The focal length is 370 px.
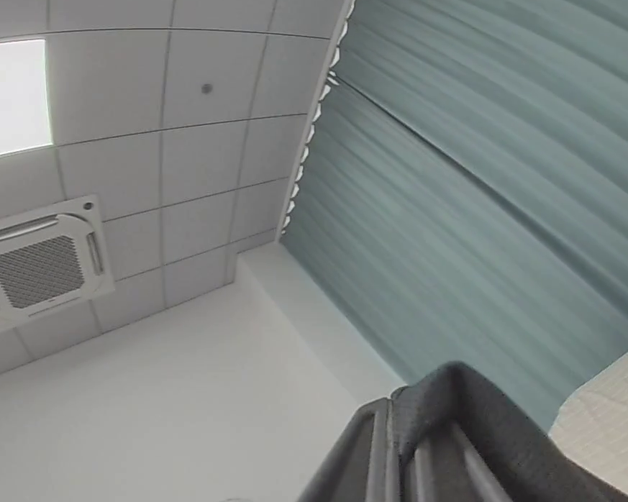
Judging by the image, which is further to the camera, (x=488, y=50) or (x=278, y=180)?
(x=278, y=180)

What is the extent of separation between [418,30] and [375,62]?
0.388 meters

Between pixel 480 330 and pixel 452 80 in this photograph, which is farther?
pixel 480 330

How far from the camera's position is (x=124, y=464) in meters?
2.437

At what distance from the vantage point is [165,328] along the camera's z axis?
3.228 metres

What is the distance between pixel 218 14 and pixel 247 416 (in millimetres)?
2780

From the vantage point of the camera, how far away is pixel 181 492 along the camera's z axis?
7.884 ft

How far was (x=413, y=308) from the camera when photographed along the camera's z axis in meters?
2.645

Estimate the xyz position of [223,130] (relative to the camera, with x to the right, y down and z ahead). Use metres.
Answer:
(-0.626, -0.790, 2.436)

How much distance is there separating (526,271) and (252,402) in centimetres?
228.8

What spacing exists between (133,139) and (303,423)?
92.97 inches

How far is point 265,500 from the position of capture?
247.0 cm

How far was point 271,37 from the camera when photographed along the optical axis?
210.3cm

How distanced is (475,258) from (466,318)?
0.453 meters

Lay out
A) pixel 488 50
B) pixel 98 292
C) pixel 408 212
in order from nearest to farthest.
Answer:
pixel 488 50
pixel 408 212
pixel 98 292

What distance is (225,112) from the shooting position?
232.8 centimetres

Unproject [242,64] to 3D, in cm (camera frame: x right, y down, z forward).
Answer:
(-47.6, -112.4, 213.7)

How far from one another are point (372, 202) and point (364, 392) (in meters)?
1.461

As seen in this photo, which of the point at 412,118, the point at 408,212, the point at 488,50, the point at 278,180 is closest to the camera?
the point at 488,50

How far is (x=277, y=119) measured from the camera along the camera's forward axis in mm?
2650

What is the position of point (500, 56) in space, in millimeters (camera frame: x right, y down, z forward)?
(929, -995, 1583)

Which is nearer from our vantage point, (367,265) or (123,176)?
(123,176)

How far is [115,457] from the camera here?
245.1cm
